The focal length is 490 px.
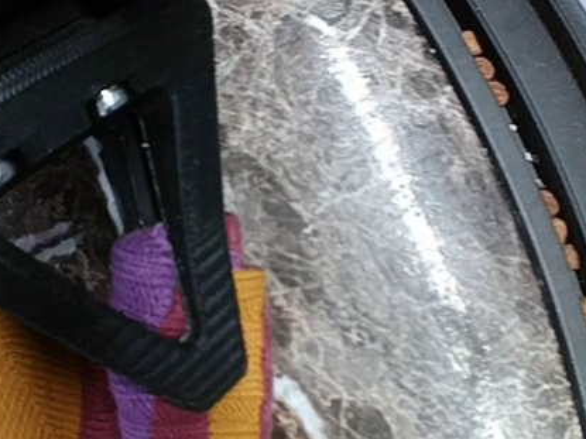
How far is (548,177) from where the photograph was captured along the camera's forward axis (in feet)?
0.41

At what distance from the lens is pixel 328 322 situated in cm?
11.7

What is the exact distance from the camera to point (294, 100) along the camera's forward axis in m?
0.12

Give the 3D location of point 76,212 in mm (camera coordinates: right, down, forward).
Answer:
(-58, -2, 121)

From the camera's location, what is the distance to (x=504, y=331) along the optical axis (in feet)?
0.38

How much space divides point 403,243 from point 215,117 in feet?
0.20

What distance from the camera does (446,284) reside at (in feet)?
0.39

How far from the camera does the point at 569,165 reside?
0.401 feet

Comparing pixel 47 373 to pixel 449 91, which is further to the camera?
pixel 449 91

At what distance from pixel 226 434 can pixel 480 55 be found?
12.3 cm

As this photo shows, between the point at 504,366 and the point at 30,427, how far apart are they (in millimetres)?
118

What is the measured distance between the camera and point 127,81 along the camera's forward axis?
0.228 feet

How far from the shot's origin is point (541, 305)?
0.12m

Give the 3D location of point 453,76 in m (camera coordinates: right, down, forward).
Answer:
(0.045, -0.039, 0.126)

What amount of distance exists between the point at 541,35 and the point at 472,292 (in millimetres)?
81

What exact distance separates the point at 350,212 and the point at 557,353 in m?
0.07

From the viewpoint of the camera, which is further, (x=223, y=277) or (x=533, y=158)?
(x=533, y=158)

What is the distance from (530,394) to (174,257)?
9.8 cm

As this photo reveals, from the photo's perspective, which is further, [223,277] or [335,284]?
[335,284]

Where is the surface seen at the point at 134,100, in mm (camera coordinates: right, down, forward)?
(-25, -19, 74)

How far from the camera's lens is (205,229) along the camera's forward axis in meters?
0.09
